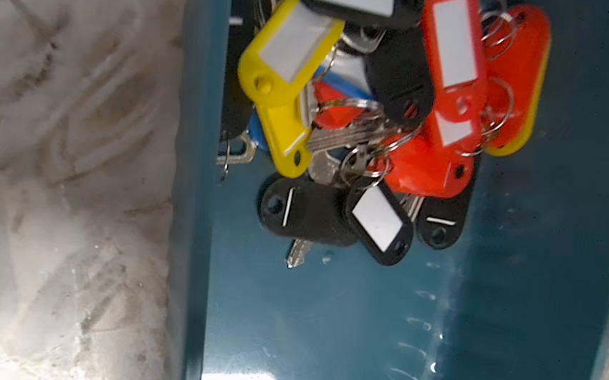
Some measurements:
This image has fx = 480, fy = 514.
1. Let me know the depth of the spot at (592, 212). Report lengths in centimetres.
Somewhere near 20.9 cm.
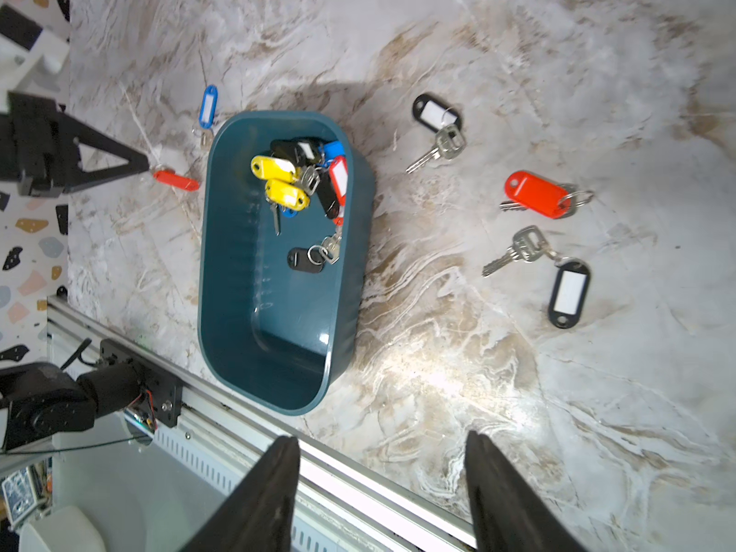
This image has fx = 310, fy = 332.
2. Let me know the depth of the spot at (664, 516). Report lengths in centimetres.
Somewhere near 21.1 cm.
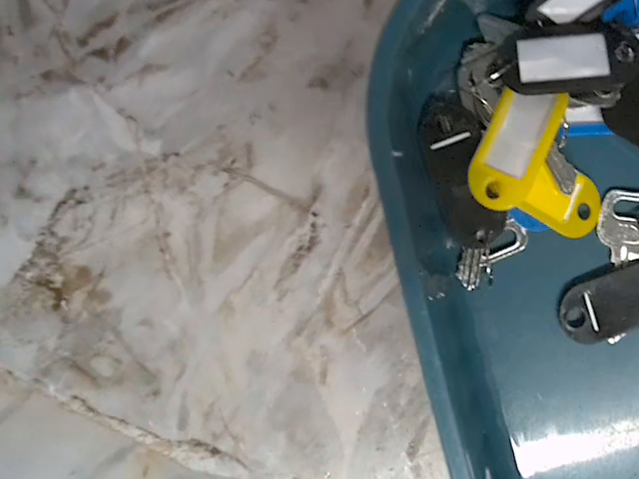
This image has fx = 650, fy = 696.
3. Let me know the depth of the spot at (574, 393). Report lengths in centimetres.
Somewhere near 23.0 cm.
